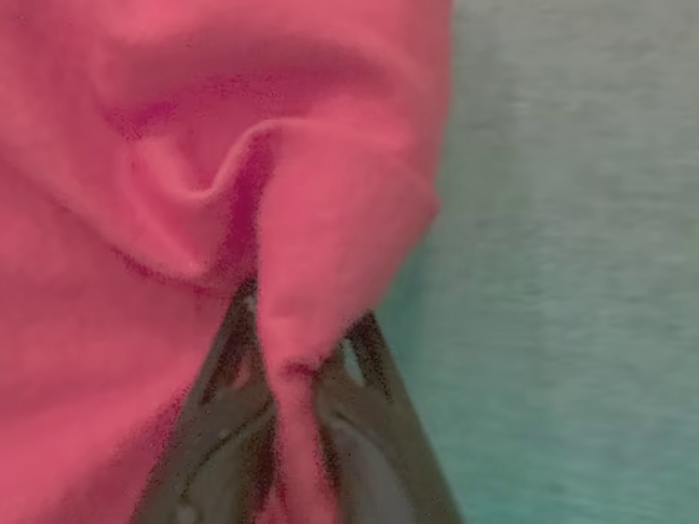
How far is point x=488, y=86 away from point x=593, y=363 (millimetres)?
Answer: 62 mm
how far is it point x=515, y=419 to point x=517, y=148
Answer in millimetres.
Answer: 55 mm
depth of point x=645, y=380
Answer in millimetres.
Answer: 136 mm
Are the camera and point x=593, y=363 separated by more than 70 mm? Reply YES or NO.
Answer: YES
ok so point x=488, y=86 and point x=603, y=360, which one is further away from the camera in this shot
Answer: point x=488, y=86
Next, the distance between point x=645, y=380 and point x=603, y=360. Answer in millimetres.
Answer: 8 mm
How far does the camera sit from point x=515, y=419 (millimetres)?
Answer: 135 mm
